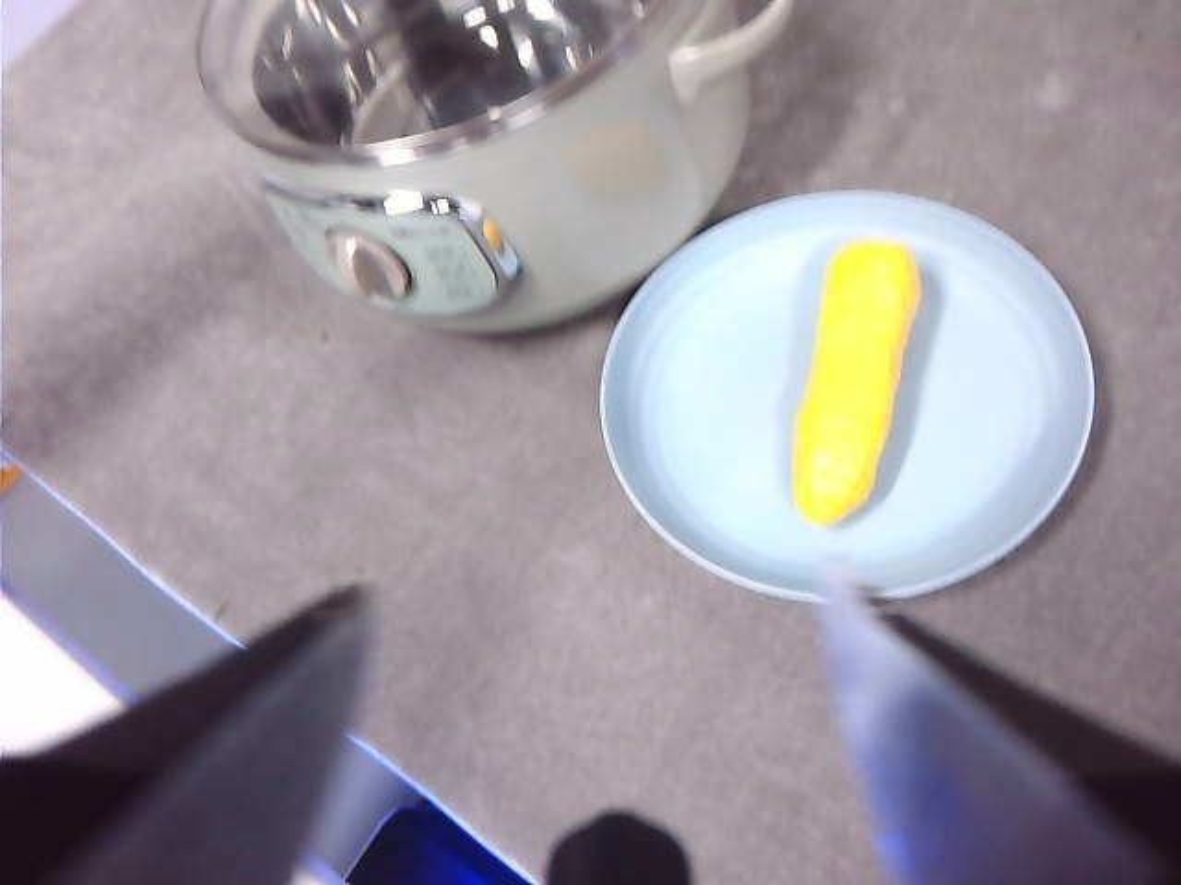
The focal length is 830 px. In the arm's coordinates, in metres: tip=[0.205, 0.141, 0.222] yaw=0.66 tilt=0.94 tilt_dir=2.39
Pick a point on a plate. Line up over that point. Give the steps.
Plate: at (702, 388)
Where the gripper would land: (719, 800)
Offset right in the picture ≈ 0.005 m (measured in the arm's xy plane; from this camera angle, the point appears left of the landing spot)
Offset up in the picture ≈ 0.176 m
Picture right, in the arm's axes = (cos(yaw), sin(yaw)) = (cos(0.66), sin(0.66)) = (0.790, 0.613)
Picture up, in the arm's axes = (-sin(yaw), cos(yaw)) = (-0.613, 0.790)
Move = offset right × picture right + offset up × picture up = 0.005 × (0.790, 0.613) + 0.176 × (-0.613, 0.790) = (-0.104, 0.142) m
Goal = tip + move = (0.205, 0.141) + (-0.104, 0.142) = (0.101, 0.283) m
Length of the move = √((-0.104)² + 0.142²) = 0.176 m
Lined up before the move (within 0.02 m)? 0.176 ≥ 0.02, so no
